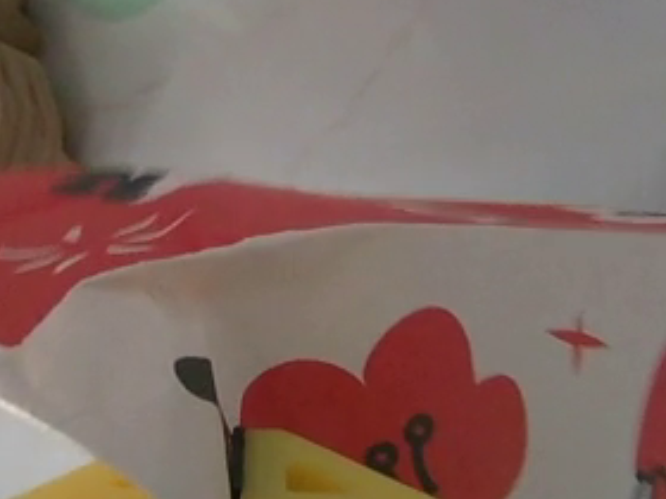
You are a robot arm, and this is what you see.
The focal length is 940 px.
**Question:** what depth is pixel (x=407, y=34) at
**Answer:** 41.8 cm.

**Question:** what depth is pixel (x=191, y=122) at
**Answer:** 47.4 cm.

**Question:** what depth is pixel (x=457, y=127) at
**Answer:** 39.7 cm.

